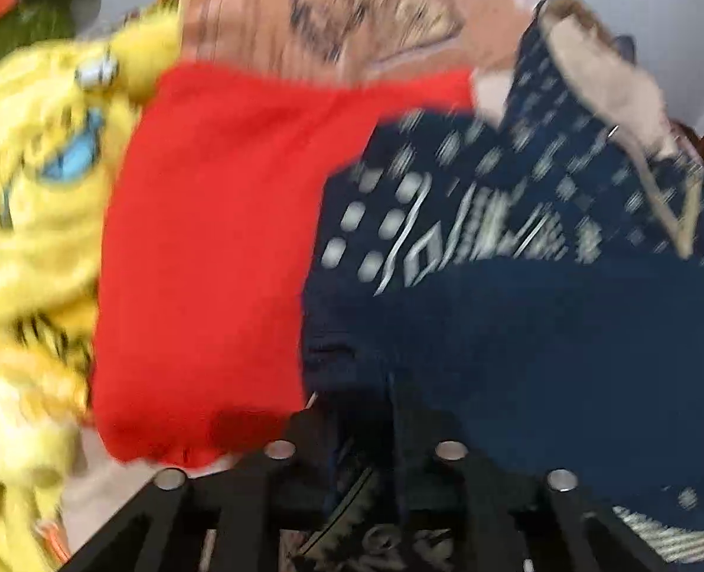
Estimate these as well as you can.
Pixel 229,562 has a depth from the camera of 0.045 m.
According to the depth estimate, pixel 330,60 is 0.310 m from the camera.
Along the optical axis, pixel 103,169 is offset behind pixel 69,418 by 0.041 m.
